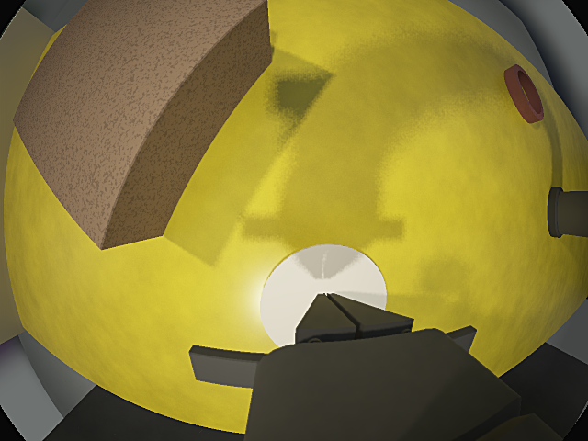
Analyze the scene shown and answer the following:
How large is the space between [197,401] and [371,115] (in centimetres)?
33.8

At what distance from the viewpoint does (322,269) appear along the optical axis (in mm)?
158

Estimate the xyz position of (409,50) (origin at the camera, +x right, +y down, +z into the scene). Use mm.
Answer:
(122, -180, 156)

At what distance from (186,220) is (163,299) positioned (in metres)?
0.07

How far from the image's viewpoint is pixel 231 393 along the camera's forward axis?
0.17 metres

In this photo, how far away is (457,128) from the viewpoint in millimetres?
162

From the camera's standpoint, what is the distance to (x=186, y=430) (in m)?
0.32

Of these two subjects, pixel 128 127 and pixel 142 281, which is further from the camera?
pixel 142 281

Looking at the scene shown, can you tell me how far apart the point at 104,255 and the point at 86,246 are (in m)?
0.03

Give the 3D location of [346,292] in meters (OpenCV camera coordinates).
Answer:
(0.041, 0.057, 0.160)

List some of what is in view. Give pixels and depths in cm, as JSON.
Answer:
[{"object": "box", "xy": [138, 106], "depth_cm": 8.0}, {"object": "coaster", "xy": [313, 278], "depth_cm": 15.8}]

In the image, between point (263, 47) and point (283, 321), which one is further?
point (283, 321)

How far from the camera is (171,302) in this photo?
6.21 inches

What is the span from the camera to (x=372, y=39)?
15.4 cm

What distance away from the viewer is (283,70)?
0.500 feet

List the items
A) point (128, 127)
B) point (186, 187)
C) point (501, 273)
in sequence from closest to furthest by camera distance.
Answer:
point (128, 127)
point (186, 187)
point (501, 273)

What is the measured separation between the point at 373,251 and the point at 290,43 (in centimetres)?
19.8

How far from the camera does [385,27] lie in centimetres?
15.3
